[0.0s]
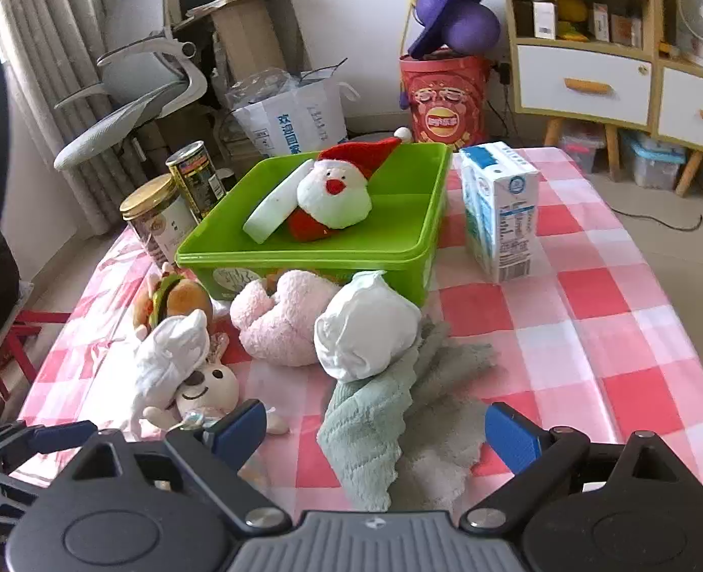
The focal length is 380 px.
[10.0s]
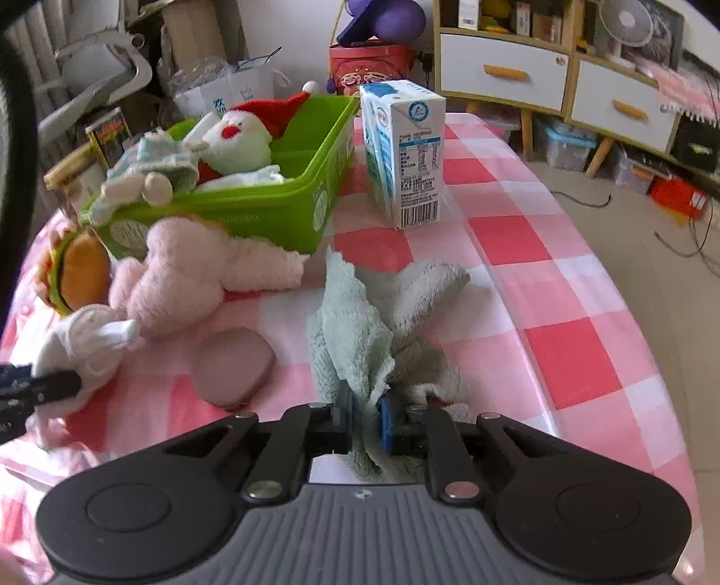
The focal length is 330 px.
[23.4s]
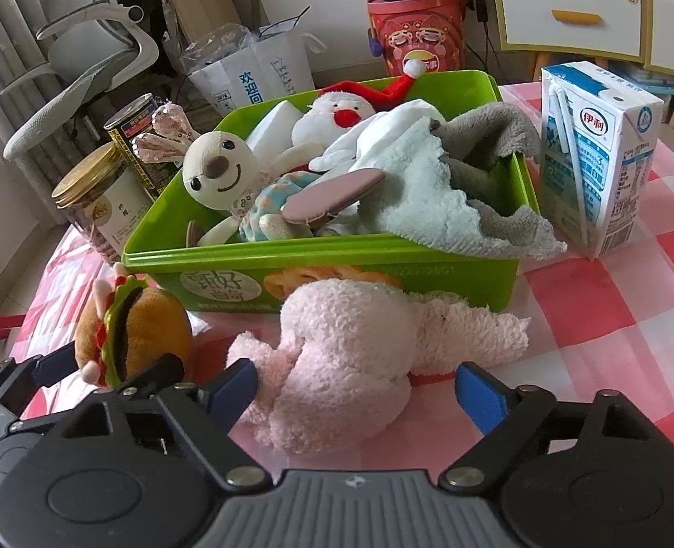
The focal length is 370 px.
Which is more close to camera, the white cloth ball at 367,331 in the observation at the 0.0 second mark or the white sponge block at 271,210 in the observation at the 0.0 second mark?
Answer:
I'd say the white cloth ball.
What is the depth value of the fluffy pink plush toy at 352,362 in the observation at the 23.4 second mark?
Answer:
Estimated at 13.9 cm.
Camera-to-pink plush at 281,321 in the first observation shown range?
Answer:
The camera is 26.4 cm from the pink plush at 281,321 in the first observation shown.
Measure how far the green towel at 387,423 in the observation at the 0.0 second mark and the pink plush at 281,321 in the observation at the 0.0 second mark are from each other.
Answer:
Around 10.4 cm.
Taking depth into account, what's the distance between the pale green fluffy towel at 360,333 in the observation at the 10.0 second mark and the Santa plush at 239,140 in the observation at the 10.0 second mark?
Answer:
Estimated: 25.0 cm.
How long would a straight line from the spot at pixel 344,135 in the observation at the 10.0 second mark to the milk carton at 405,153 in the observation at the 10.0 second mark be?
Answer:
Straight line: 9.2 cm.
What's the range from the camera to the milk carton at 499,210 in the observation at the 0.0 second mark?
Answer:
About 25.9 cm from the camera.
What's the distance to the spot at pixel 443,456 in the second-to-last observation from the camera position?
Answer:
Somewhere near 6.8 cm.
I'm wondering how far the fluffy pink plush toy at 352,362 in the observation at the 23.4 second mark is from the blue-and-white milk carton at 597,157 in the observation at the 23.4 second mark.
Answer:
Best guess: 16.2 cm.
